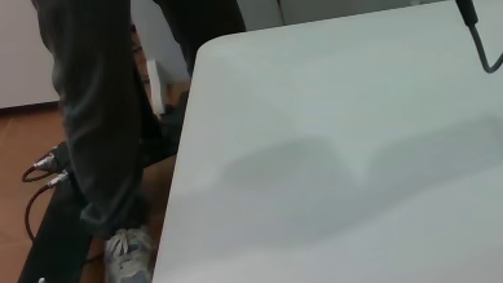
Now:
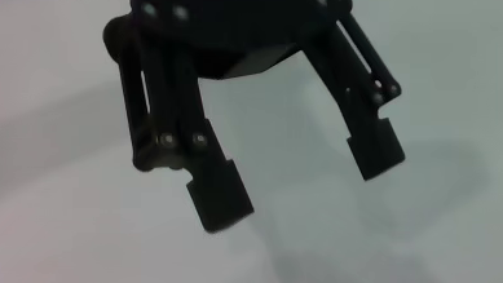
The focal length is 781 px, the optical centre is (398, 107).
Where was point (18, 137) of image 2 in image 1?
[304, 121]
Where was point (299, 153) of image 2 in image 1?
out of view
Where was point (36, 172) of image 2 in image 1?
[321, 144]
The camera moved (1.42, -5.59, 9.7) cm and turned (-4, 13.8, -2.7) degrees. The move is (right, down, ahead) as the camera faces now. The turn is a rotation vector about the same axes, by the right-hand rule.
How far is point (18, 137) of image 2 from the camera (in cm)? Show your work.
Same point in image 1: (304, 121)
Lens distortion: too large to triangulate
Depth by eye ≈ 48.0 cm
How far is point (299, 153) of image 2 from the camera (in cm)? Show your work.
Same point in image 1: out of view, so can't triangulate
Depth by eye ≈ 49.1 cm
